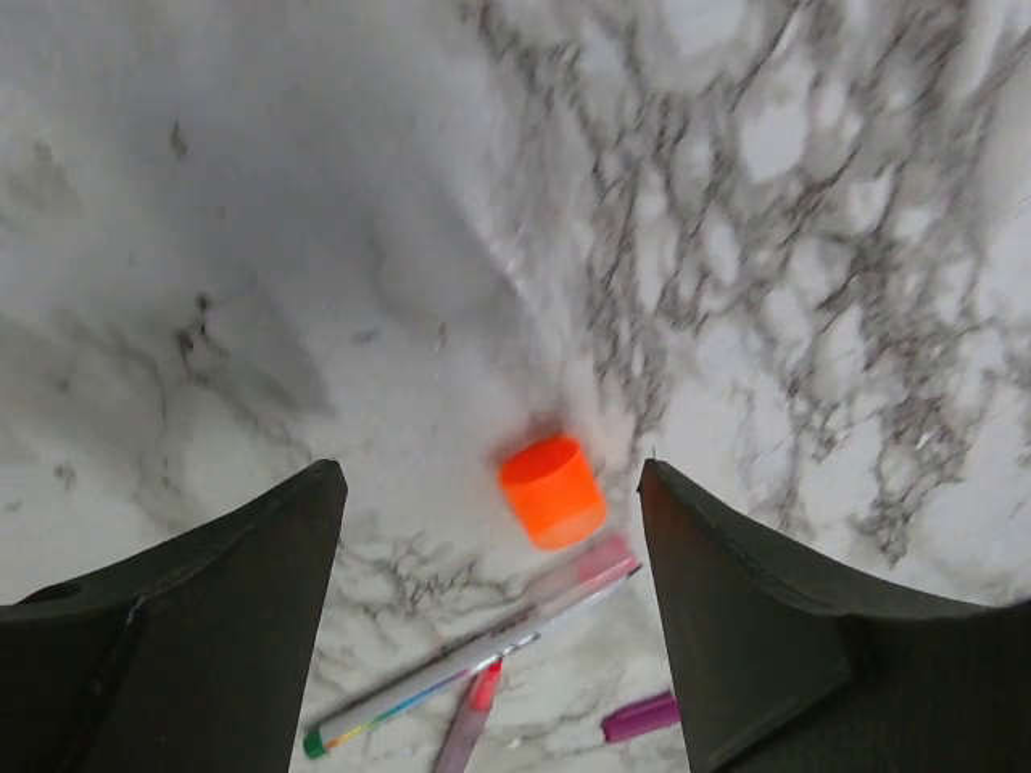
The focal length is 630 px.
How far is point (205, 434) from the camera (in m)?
0.153
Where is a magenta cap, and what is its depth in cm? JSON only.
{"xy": [656, 712], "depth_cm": 30.2}
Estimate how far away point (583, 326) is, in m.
0.176
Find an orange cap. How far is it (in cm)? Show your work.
Pixel: (550, 487)
Edges: (515, 513), (592, 474)
Apparent size = sqrt((592 - 515)**2 + (513 - 474)**2) = 86 px
True size ~ 2.6 cm
Depth = focal length * true size / apparent size = 630 * 2.6 / 86 = 19.0 cm
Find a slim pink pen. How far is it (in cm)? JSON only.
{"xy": [474, 709], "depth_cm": 24.2}
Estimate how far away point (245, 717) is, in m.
0.095
